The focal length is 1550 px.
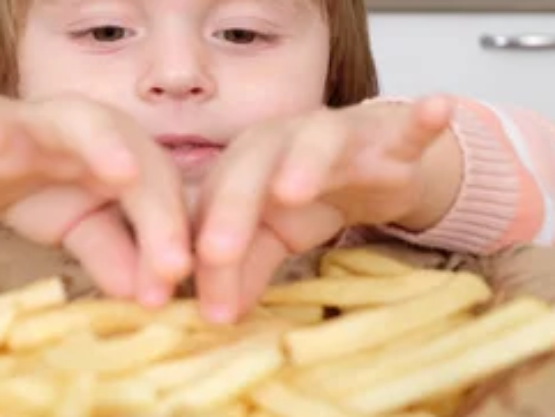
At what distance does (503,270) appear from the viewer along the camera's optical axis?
0.77m

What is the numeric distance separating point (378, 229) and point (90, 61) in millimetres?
224

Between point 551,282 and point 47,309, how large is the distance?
9.0 inches

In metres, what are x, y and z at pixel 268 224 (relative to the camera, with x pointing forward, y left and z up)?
(0.68, 0.00, -0.01)

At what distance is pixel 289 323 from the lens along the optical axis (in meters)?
0.66

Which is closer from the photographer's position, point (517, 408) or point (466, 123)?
point (517, 408)

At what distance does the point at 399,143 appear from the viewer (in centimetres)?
65

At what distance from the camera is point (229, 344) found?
1.98 ft

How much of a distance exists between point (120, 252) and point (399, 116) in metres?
0.13

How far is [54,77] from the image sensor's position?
105 cm

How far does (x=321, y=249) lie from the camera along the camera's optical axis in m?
0.88

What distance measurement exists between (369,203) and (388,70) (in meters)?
1.87

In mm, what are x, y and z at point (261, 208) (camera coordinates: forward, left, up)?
(607, 6, 0)

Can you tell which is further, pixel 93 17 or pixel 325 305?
pixel 93 17

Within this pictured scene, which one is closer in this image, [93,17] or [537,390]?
[537,390]

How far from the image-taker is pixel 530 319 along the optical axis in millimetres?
574

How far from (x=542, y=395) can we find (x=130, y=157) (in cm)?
17

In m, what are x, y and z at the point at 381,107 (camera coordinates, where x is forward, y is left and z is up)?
(0.68, -0.05, 0.04)

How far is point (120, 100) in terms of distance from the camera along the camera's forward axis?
1.00 meters

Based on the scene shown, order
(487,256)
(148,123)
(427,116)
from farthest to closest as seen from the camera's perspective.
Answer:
(148,123), (487,256), (427,116)

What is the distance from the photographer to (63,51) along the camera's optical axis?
104cm

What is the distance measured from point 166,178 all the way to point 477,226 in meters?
0.36

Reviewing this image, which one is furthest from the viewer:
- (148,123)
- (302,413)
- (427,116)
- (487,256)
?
(148,123)
